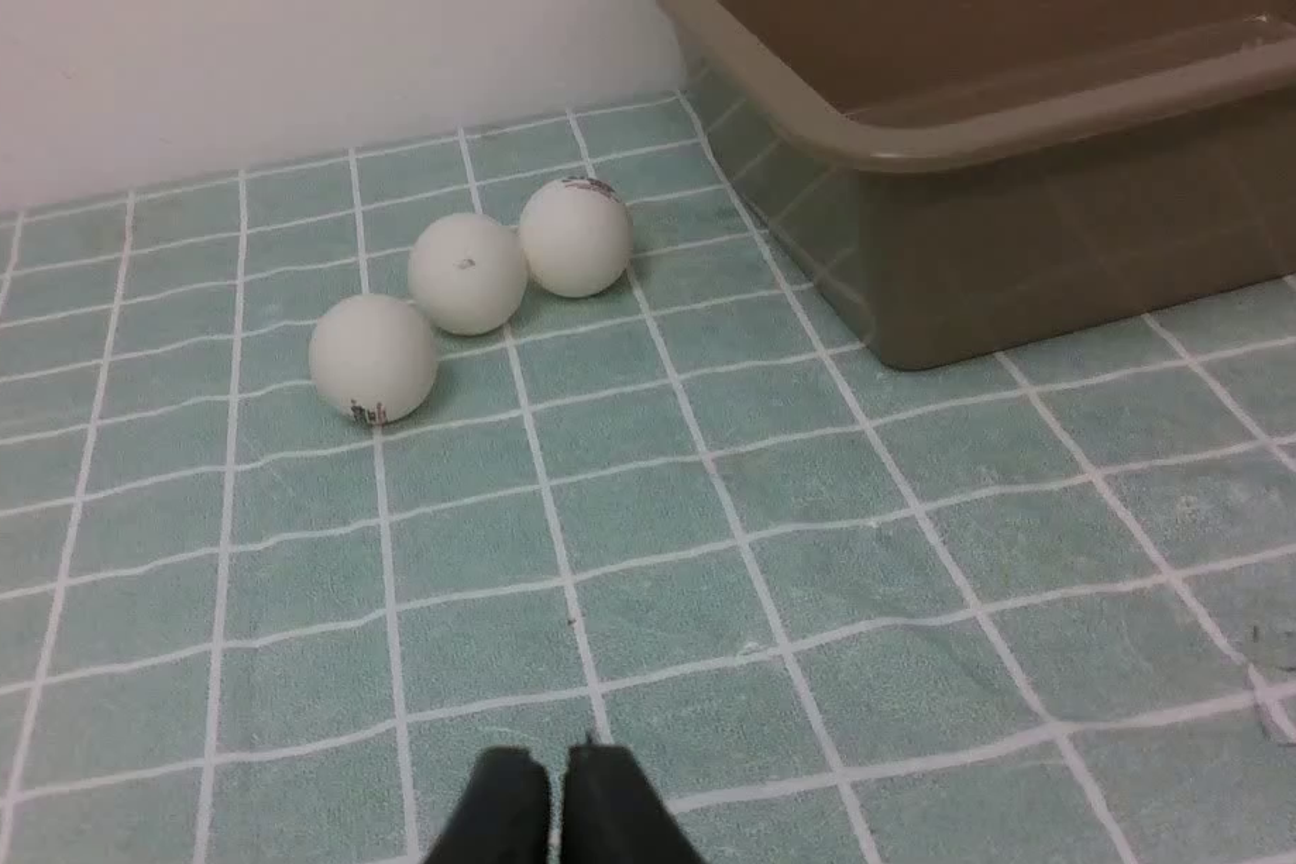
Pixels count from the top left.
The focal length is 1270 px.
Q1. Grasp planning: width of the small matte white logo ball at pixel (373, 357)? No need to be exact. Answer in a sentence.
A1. The small matte white logo ball at pixel (373, 357) measures 0.04 meters across.

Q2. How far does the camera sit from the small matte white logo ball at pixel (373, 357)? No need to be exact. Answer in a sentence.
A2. The distance from the camera to the small matte white logo ball at pixel (373, 357) is 0.38 meters.

